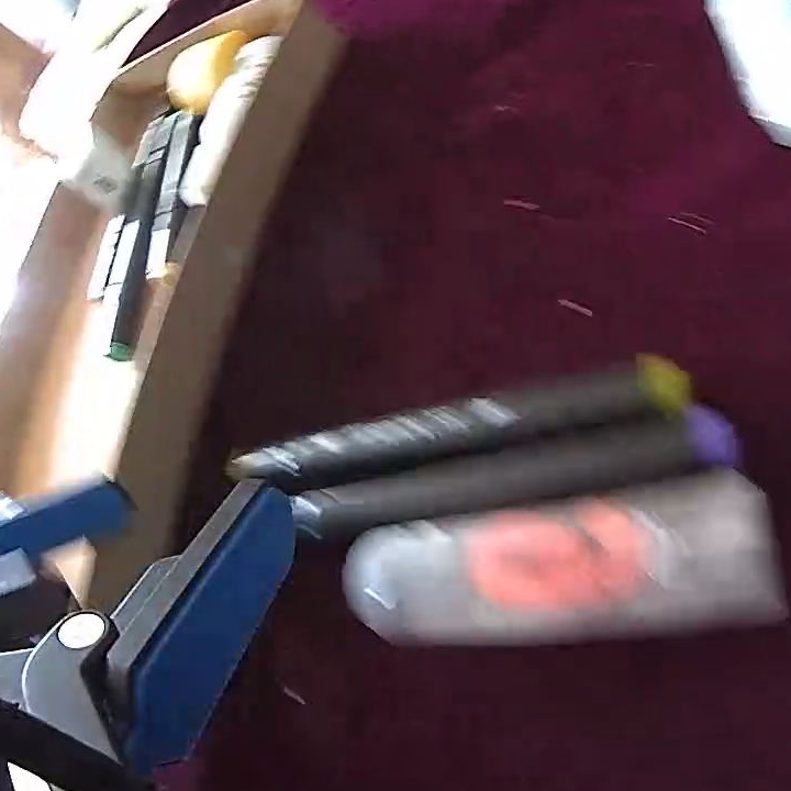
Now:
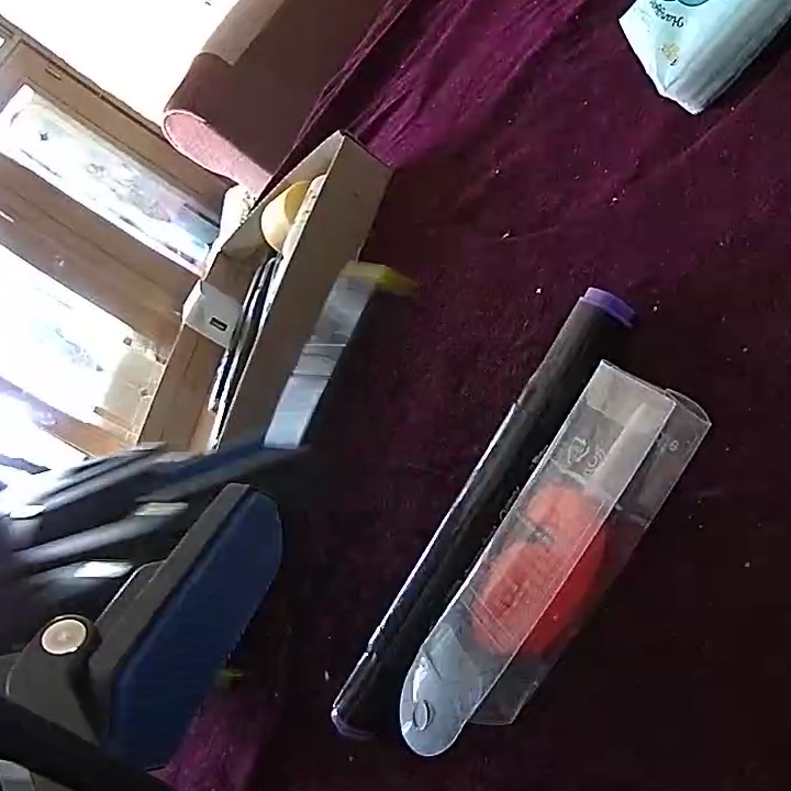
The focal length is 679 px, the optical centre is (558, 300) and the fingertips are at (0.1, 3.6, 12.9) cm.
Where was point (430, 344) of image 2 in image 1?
[410, 317]
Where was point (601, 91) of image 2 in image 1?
[665, 64]
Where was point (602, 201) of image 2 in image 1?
[664, 219]
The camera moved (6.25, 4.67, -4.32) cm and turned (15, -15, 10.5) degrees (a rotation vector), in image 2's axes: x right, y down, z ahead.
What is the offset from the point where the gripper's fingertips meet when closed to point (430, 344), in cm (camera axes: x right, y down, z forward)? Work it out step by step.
Same point in image 1: (410, 317)
Lens distortion: small
With the camera's turn undone = (410, 317) rotated by (-15, 15, -10.5) degrees = (610, 509)
Disparity in x = 610 - 430 = 180 px
Pixels from centre = 610 - 558 = 52 px
Depth = (focal length * move right - pixels from centre * move ahead) / disparity = (679 * 6.25 - 52 * (-4.32)) / 180 = (4243.75 - (-224.64)) / 180 = 4468.39 / 180 = 24.8 cm
Right of the camera = (x - centre x) * depth / focal length = (430 - 558) * 24.8 / 679 = -4.7 cm
Down from the camera = (y - centre y) * depth / focal length = (344 - 300) * 24.8 / 679 = 1.6 cm
Offset = (right, down, depth) - fingertips = (-4.7, 1.6, 24.8) - (0.1, 3.6, 12.9) = (-4.8, -2.0, 11.9) cm
Would the fingertips close on that exact spot? no
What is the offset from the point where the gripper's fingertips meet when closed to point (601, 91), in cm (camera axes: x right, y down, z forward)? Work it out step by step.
Same point in image 1: (665, 64)
Lens distortion: small
With the camera's turn undone = (665, 64) rotated by (-15, 15, -10.5) degrees = (816, 209)
Disparity in x = 816 - 601 = 215 px
Pixels from centre = 816 - 558 = 258 px
Depth = (focal length * move right - pixels from centre * move ahead) / disparity = (679 * 6.25 - 258 * (-4.32)) / 215 = (4243.75 - (-1114.56)) / 215 = 5358.31 / 215 = 24.9 cm
Right of the camera ~ 1.6 cm
Down from the camera ~ -7.9 cm
Offset = (right, down, depth) - fingertips = (1.6, -7.9, 24.9) - (0.1, 3.6, 12.9) = (1.5, -11.5, 12.0) cm
Would the fingertips close on that exact spot? no
